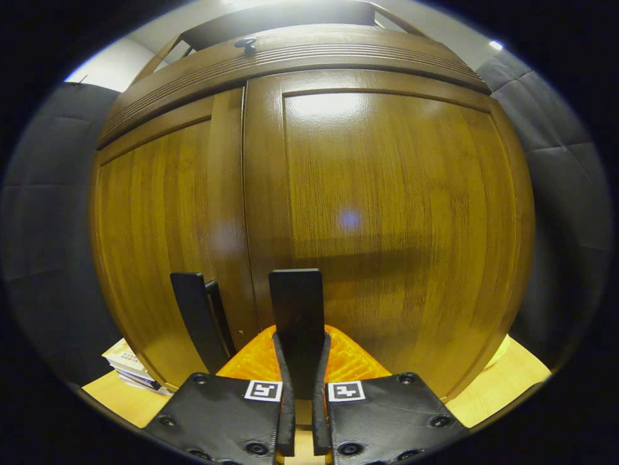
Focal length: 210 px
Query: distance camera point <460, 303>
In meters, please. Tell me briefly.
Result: Point <460, 303> sits 0.13 metres from the camera.
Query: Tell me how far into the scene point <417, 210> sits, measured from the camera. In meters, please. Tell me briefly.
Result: From the viewpoint of this photo, point <417, 210> is 0.13 metres away.
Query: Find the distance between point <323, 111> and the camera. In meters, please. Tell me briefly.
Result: From where the picture was taken, point <323, 111> is about 0.13 metres away.
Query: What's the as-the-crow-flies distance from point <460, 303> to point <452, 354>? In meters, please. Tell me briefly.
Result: The distance of point <460, 303> from point <452, 354> is about 0.08 metres.
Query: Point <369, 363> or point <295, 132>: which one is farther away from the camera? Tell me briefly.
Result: Of point <369, 363> and point <295, 132>, the one sitting further away is point <295, 132>.
